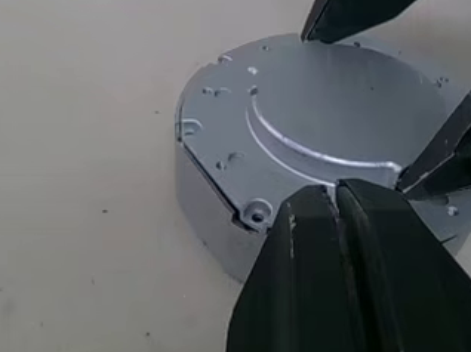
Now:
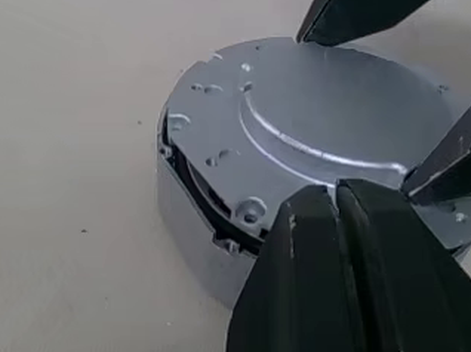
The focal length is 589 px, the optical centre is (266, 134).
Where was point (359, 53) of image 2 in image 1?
[360, 49]
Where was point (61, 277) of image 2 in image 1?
[83, 253]
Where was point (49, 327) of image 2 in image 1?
[73, 298]
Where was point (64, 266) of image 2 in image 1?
[86, 243]
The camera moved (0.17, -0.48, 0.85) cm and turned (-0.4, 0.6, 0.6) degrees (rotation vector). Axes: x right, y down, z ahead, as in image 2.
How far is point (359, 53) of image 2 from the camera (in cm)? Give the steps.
In image 1: (360, 49)
Lens distortion: small
With the camera's turn undone = (360, 49) rotated by (0.4, -0.6, -0.6) degrees = (353, 44)
Shift in y = 44 - 53 = -9 px, too small to triangulate
Estimated depth ≈ 17.0 cm
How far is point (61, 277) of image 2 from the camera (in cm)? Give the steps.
In image 1: (83, 253)
Lens distortion: small
With the camera's turn undone = (83, 253) rotated by (0.4, -0.6, -0.6) degrees = (78, 251)
Shift in y = 251 - 277 = -26 px
Pixels from centre = 251 - 134 = 117 px
Depth = (focal length · move down - pixels from centre · move ahead) / shift = (589 · (-0.48) - 117 · 0.85) / (-26) = (-282.72 - 99.45) / (-26) = -382.17 / (-26) = 14.7 cm
